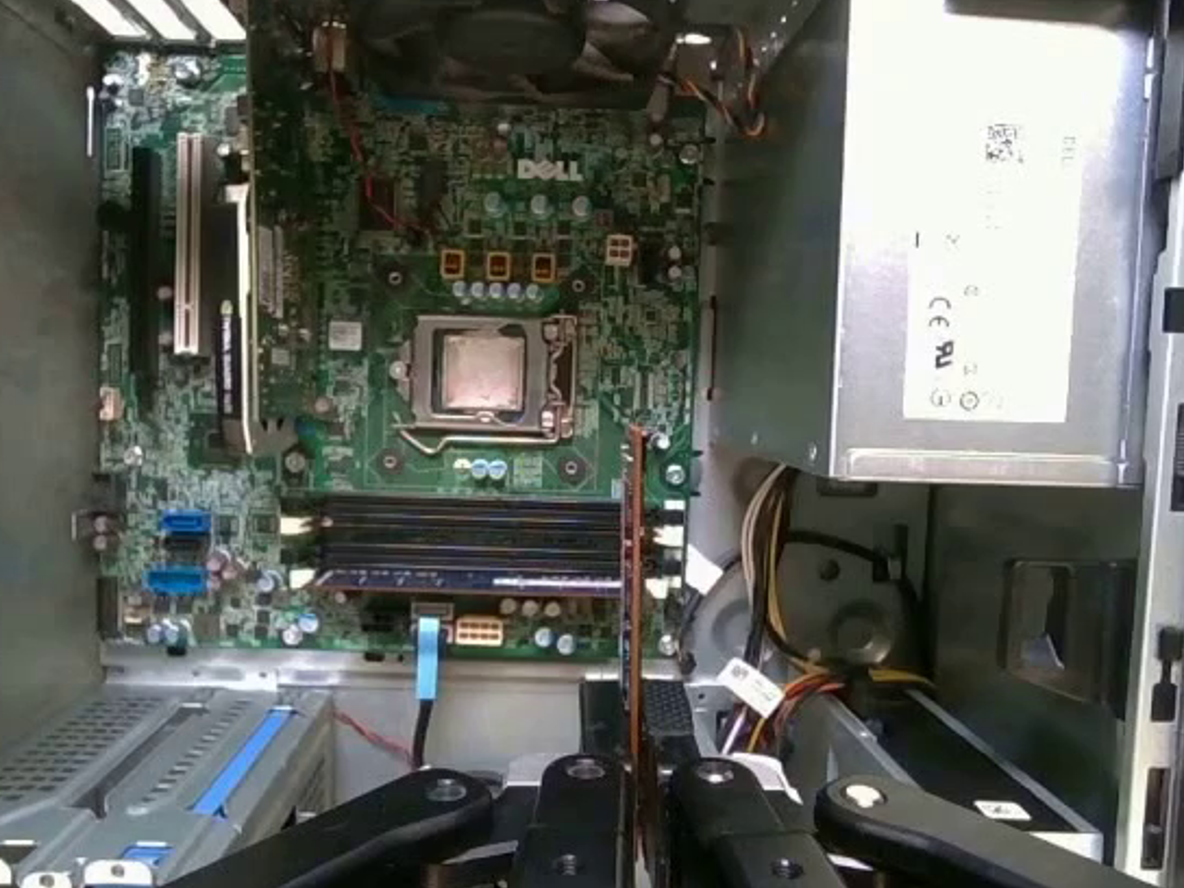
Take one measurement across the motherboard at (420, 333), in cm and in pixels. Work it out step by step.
Actual size ≈ 24.4 cm
Opposite edges: (102, 317), (696, 347)
Size in the image = √((696 − 102)² + (347 − 317)²) = 595 px
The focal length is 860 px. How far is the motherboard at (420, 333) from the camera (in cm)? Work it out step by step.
Distance = focal length × actual size / size in the image = 860 × 24.4 / 595 = 35.3 cm
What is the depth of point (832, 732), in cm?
31.3
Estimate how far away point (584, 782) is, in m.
0.12
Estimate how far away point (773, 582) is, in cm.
36.5
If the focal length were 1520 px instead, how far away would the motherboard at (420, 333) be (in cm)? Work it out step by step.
Distance = focal length × actual size / size in the image = 1520 × 24.4 / 595 = 62.3 cm
